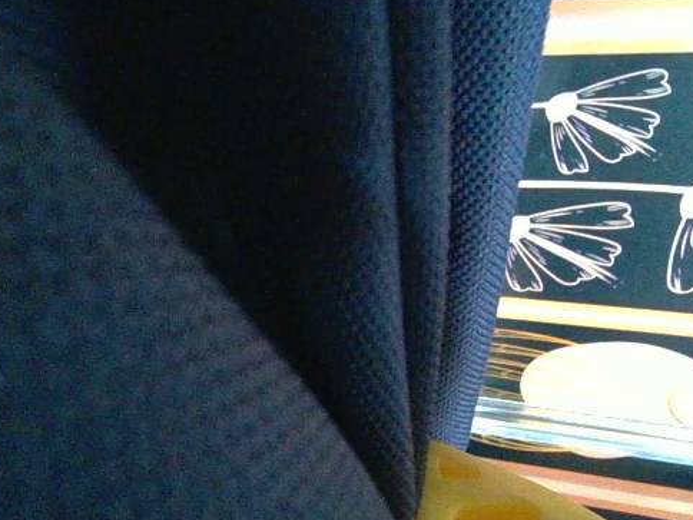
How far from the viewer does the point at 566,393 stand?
795 mm

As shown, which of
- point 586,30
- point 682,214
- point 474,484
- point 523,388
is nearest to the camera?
point 474,484

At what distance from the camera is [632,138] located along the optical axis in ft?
1.499

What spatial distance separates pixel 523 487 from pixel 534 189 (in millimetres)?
481

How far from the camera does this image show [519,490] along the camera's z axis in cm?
7.2

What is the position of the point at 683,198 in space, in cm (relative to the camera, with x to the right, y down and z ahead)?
(29.3, -5.4, 49.0)

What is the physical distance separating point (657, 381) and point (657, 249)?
263mm

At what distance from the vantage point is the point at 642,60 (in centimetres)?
40.5

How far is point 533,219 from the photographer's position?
55.0 centimetres

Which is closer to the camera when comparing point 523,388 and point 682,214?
point 682,214

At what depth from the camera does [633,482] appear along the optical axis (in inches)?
30.45

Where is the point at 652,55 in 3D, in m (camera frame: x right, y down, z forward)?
(0.218, -0.146, 0.399)

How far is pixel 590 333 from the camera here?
0.673 meters

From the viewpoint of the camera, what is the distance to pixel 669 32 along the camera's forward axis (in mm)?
385

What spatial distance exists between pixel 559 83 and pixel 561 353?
39.9 cm

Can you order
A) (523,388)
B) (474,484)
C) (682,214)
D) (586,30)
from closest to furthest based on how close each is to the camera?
(474,484) → (586,30) → (682,214) → (523,388)

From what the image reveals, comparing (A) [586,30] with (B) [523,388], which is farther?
(B) [523,388]

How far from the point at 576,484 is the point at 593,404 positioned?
0.113 meters

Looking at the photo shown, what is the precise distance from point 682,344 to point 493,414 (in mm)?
295

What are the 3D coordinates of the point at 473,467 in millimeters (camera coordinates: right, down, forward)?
(17, 28, 76)

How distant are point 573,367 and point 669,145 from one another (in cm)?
36.7

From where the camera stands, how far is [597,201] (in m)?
0.515

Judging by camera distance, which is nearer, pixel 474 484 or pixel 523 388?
pixel 474 484
